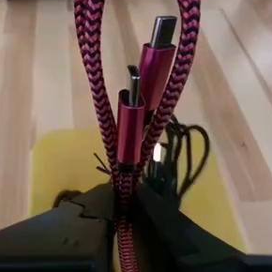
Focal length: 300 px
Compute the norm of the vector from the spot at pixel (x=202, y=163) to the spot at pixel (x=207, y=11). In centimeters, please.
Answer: Roughly 30.9 centimeters
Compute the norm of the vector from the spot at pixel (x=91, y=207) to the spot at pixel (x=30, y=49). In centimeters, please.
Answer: Roughly 34.4 centimeters
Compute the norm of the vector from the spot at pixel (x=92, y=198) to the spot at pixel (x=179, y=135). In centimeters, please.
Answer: Roughly 14.7 centimeters
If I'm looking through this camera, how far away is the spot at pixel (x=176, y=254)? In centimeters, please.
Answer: Roughly 6.0 centimeters
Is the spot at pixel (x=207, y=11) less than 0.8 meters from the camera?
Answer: Yes
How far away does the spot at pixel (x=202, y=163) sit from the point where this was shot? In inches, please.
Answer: Roughly 8.9 inches
